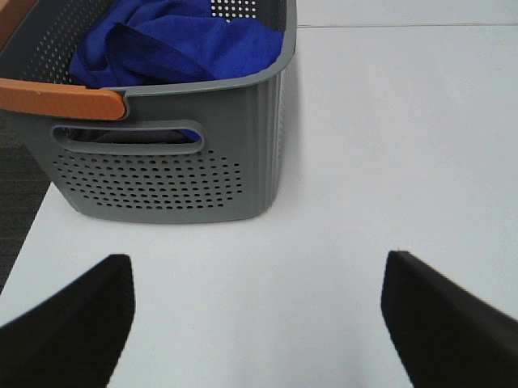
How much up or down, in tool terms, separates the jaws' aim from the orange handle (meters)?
Move 0.022 m up.

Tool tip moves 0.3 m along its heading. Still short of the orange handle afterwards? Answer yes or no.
No

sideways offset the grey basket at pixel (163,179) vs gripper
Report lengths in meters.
Looks like 0.082 m left.

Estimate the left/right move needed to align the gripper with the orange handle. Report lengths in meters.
Estimate: 0.136 m left.

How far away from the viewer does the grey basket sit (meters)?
Estimated at 0.362 m.

